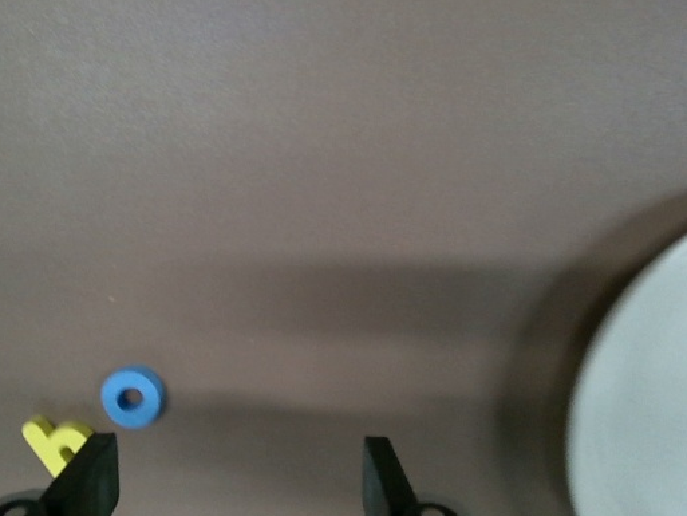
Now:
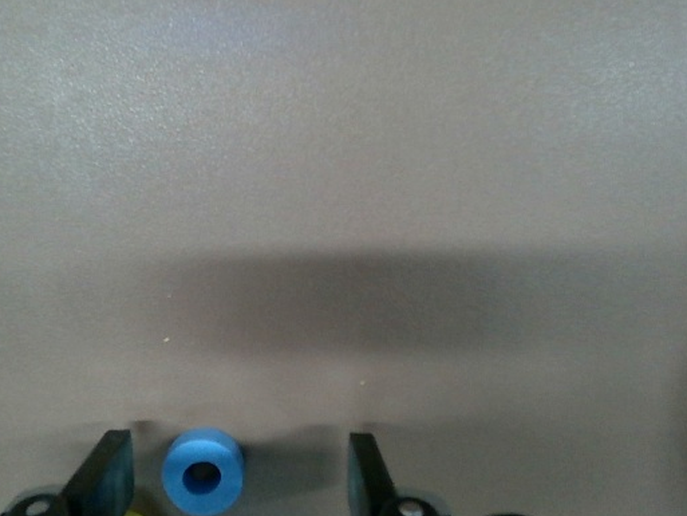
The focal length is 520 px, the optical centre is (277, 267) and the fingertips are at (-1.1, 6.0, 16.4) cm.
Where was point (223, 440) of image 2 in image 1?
[149, 375]
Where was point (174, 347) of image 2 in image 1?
[119, 305]
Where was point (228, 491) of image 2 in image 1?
[147, 411]
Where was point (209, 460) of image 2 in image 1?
[136, 387]
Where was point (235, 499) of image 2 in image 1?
[152, 417]
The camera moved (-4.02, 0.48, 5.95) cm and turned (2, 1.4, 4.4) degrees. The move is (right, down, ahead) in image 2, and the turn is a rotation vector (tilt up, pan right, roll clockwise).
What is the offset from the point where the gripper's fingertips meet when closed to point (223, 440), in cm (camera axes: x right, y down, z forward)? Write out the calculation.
Match in image 1: (149, 375)
Lens distortion: small
Without the rotation = (149, 375) rotated by (-2, -1.4, -4.4) degrees = (144, 405)
Shift in x = 144 - 223 = -79 px
Pixels from centre = 144 - 277 = -133 px
Depth = (focal length · move right - pixels from centre · move ahead) / shift = (520 · (-4.02) - (-133) · 5.95) / (-79) = (-2090.4 - (-791.35)) / (-79) = -1299.05 / (-79) = 16.4 cm
Right of the camera = (x - centre x) · depth / focal length = (223 - 277) · 16.4 / 520 = -1.7 cm
Down from the camera = (y - centre y) · depth / focal length = (440 - 267) · 16.4 / 520 = 5.5 cm
From the fingertips = (right, down, depth) - fingertips = (-1.7, 5.5, 16.4) - (-1.1, 6.0, 16.4) = (-0.6, -0.5, 0.0) cm
Between the fingers? yes
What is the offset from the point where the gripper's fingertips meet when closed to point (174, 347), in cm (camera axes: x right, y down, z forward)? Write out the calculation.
Match in image 1: (119, 305)
Lens distortion: small
Without the rotation = (119, 305) rotated by (-2, -1.4, -4.4) degrees = (109, 336)
Shift in x = 109 - 174 = -65 px
Pixels from centre = 109 - 277 = -168 px
Depth = (focal length · move right - pixels from centre · move ahead) / shift = (520 · (-4.02) - (-168) · 5.95) / (-65) = (-2090.4 - (-999.6)) / (-65) = -1090.8 / (-65) = 16.8 cm
Right of the camera = (x - centre x) · depth / focal length = (174 - 277) · 16.8 / 520 = -3.3 cm
Down from the camera = (y - centre y) · depth / focal length = (347 - 267) · 16.8 / 520 = 2.6 cm
From the fingertips = (right, down, depth) - fingertips = (-3.3, 2.6, 16.8) - (-1.1, 6.0, 16.4) = (-2.2, -3.4, 0.4) cm
Between the fingers? no
